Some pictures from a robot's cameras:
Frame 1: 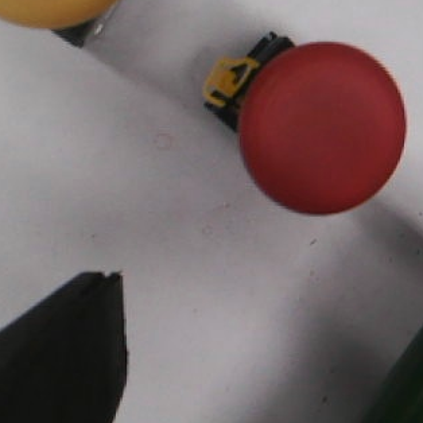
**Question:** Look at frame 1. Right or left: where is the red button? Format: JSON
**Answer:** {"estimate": "right"}

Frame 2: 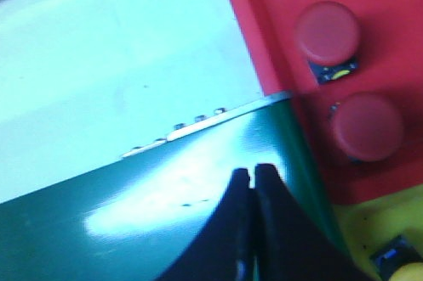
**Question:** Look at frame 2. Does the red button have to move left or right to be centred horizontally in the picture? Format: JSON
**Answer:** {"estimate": "left"}

